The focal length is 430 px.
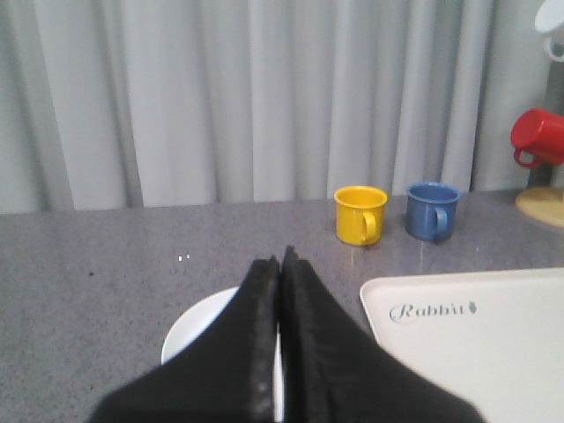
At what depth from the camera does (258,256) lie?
0.619 meters

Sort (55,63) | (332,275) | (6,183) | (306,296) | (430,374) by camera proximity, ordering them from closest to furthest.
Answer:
(306,296) → (430,374) → (332,275) → (55,63) → (6,183)

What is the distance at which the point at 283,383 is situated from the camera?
0.313 feet

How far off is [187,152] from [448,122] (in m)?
0.469

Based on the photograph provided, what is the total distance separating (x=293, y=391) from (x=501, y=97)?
80.7cm

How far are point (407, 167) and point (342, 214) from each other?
0.221m

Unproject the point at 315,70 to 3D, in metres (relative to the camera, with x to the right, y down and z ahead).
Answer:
(0.056, -0.205, 0.726)

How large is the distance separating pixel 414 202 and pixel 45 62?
60.4 centimetres

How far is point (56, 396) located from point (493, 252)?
0.559 metres

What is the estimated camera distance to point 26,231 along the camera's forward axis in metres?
0.715

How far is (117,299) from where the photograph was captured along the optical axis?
53.9 cm

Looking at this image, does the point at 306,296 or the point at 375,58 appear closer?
the point at 306,296

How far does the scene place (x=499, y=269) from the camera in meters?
0.577

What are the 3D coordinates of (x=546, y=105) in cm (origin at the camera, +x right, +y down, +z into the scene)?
(46.2, -15.2, 76.3)

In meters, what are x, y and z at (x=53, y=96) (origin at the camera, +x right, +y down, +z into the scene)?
(-0.364, -0.151, 0.691)

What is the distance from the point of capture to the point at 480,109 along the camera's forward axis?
77.4cm

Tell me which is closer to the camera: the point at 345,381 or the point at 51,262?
the point at 345,381

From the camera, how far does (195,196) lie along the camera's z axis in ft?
2.579

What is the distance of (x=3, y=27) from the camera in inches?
26.41

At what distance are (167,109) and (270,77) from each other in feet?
0.589

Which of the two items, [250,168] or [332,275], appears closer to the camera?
[332,275]

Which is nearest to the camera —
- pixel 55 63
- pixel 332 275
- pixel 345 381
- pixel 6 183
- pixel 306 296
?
pixel 345 381

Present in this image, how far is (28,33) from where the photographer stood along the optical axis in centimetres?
67.5
